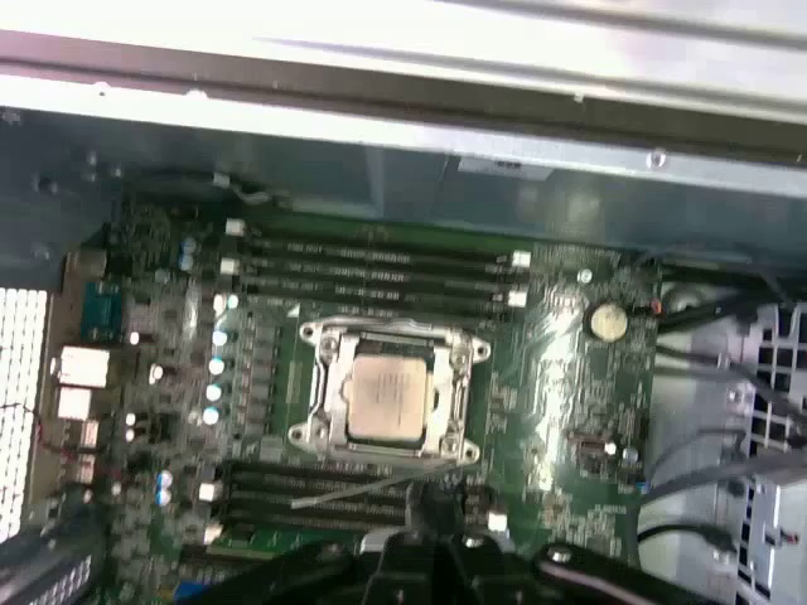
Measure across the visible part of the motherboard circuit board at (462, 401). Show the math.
Actual span ≈ 28.6 cm
Edges: (122, 401), (648, 401)
Span in the image = 648 - 122 = 526 px
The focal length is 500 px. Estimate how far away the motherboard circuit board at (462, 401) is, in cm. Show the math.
Distance from the camera = focal length · actual span / span in the image = 500 · 28.6 / 526 = 27.2 cm
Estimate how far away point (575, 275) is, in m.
0.275
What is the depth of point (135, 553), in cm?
26.7
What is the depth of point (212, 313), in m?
0.266
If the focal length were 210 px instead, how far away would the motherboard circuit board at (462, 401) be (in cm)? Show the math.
Distance from the camera = focal length · actual span / span in the image = 210 · 28.6 / 526 = 11.4 cm
